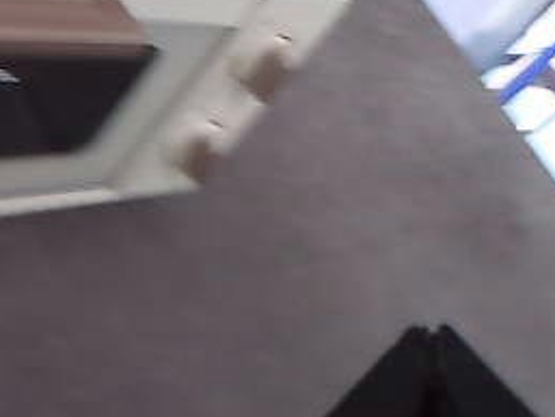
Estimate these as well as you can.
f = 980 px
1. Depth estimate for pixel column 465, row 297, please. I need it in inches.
30.8 in
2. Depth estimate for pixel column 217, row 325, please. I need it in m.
0.620 m
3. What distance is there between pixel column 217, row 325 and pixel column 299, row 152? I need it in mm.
205 mm
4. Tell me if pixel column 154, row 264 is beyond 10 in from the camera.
yes
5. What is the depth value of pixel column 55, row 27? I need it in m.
0.405 m
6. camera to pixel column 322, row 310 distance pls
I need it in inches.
26.9 in
